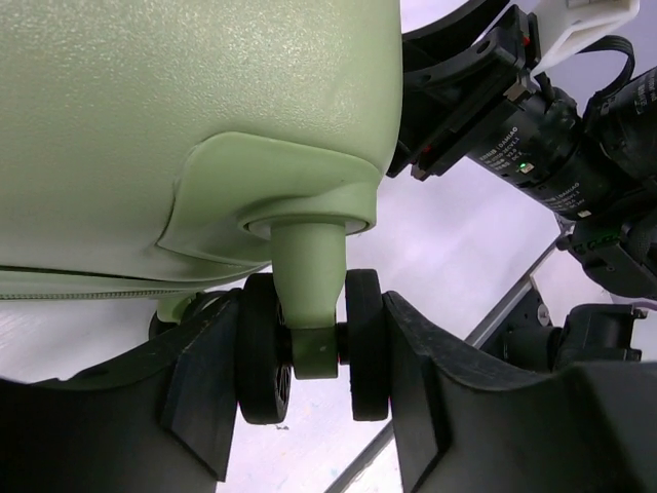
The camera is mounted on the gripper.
How far off is the green caster at pixel (309, 278) from whoever took this picture, in centimetres? Return JSON.
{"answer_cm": 11.9}
Depth order question: does the spot at (337, 28) come after the spot at (530, 60) going away from the camera? Return JSON.
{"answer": false}
From the camera, how far is the spot at (77, 286), in centimetres? Return JSON.
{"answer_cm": 14.6}
I'd like the distance from the camera to the spot at (529, 142). Give it in centimetres. Return JSON.
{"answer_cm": 23.4}
From the camera's point of view, is the spot at (165, 29) more than 5 centimeters away? Return JSON.
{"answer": true}
whats closer to the camera the spot at (132, 115) or the spot at (155, 335)
Return JSON.
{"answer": "spot at (132, 115)"}
